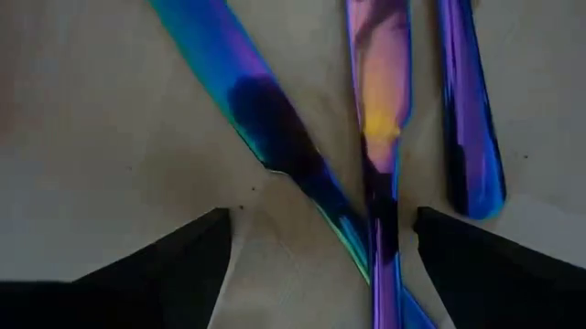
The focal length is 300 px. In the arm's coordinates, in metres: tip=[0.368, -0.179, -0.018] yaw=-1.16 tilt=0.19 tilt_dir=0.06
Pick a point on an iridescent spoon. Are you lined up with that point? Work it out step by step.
Iridescent spoon: pixel (477, 190)
Going straight down, the gripper lands at: (322, 218)
Error right in the image ≈ 0.043 m
Error up in the image ≈ 0.015 m
Image right, in the arm's axes = (cos(yaw), sin(yaw)) = (cos(-1.16), sin(-1.16)) = (0.399, -0.917)
Image up, in the arm's axes = (-sin(yaw), cos(yaw)) = (0.917, 0.399)
Move = error right · image right + error up · image up = 0.043 · (0.399, -0.917) + 0.015 · (0.917, 0.399) = (0.031, -0.033) m
Goal = tip + move = (0.368, -0.179) + (0.031, -0.033) = (0.399, -0.212) m
Length of the move = √(0.031² + (-0.033)²) = 0.045 m
Lined up (within 0.02 m)? 0.045 ≥ 0.02, so no
